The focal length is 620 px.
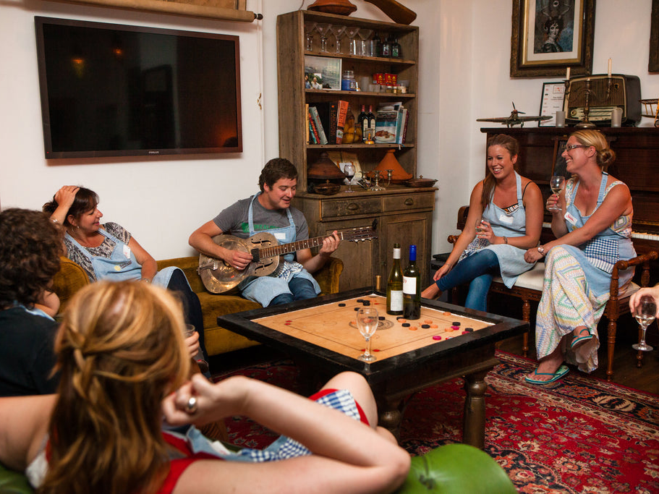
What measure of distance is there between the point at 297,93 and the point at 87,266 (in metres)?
1.76

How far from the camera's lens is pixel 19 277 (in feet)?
4.70

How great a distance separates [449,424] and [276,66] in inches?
104

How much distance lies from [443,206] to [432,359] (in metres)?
3.08

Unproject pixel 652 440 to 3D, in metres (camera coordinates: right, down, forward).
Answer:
(1.32, 0.79, 2.53)

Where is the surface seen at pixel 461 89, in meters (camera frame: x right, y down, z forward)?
(1.07, -1.28, 5.01)

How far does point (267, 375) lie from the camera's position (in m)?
3.24

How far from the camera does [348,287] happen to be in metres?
4.16

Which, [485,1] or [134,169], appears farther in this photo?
[485,1]

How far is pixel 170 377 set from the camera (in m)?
0.96

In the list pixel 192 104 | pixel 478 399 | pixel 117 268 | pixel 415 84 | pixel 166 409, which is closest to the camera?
pixel 166 409

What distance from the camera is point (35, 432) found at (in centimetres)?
108

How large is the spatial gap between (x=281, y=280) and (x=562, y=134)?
2143 millimetres

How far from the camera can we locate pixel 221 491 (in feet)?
3.15

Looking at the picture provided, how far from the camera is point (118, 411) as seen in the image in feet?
3.07

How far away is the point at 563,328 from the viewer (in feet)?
10.2

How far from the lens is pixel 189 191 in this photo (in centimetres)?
387

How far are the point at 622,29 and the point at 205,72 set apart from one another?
9.17 ft

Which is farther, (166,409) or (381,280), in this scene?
(381,280)

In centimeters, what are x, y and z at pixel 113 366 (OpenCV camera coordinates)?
(-32, 18, 92)

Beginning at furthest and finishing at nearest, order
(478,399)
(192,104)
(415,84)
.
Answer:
(415,84), (192,104), (478,399)

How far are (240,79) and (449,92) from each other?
181cm

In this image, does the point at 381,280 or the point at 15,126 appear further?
the point at 381,280
